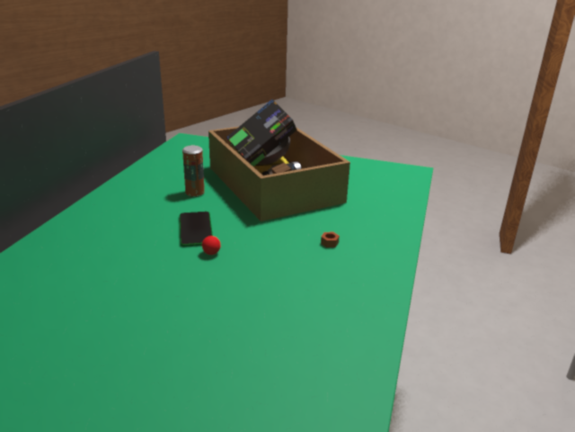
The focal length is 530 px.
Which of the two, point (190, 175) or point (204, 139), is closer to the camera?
point (190, 175)

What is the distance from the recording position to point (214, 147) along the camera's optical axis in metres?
1.580

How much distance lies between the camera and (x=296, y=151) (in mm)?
1660

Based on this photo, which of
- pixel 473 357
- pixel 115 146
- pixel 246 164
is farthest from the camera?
pixel 473 357

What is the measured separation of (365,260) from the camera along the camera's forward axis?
121.2 cm

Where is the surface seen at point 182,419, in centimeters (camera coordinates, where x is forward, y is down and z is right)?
(80.7, 30.8, -15.9)

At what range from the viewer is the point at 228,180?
1522 millimetres

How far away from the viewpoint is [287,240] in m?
1.280

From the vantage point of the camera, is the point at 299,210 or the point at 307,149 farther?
the point at 307,149

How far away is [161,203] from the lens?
1.432 metres

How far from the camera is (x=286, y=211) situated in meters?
1.385

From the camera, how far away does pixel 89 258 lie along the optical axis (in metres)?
1.188

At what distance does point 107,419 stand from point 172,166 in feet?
3.179

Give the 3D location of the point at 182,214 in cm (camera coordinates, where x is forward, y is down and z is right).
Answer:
(136.4, -0.3, -26.8)

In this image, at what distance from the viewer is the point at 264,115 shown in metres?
1.501

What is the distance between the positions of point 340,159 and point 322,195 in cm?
11.1

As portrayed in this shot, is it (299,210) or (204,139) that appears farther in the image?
(204,139)

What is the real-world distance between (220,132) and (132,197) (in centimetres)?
33.5

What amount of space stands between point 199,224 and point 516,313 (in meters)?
1.792

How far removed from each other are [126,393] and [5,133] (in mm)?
729

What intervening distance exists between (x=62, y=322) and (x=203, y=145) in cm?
94.7

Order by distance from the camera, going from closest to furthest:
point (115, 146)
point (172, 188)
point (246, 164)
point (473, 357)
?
point (246, 164), point (172, 188), point (115, 146), point (473, 357)

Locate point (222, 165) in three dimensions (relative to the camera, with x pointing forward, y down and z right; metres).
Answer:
(1.546, -0.147, -0.189)
